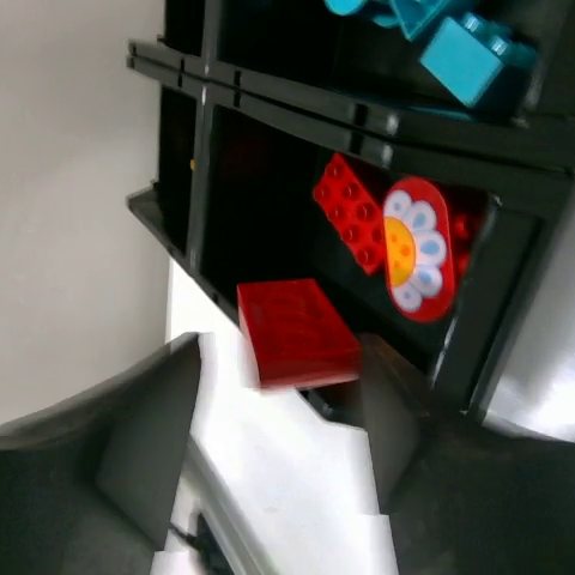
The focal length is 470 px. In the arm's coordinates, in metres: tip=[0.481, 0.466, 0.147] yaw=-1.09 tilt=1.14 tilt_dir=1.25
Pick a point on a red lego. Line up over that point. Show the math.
Red lego: at (303, 344)
Going straight down, the gripper lands at: (278, 344)
Gap right in the image: about 0.003 m
Gap up in the image: about -0.001 m
Image right, in the arm's axes = (cos(yaw), sin(yaw)) = (cos(-1.09), sin(-1.09)) = (0.462, -0.887)
Image up, in the arm's axes = (-sin(yaw), cos(yaw)) = (0.887, 0.462)
Move = gap right * image right + gap up * image up = 0.003 * (0.462, -0.887) + (-0.001) * (0.887, 0.462) = (0.000, -0.003) m
Target = tip + move = (0.481, 0.466) + (0.000, -0.003) = (0.481, 0.463) m
Distance to move = sqrt(0.000^2 + (-0.003)^2) = 0.003 m
Lined up before moving (within 0.02 m)? 0.003 < 0.02, so yes
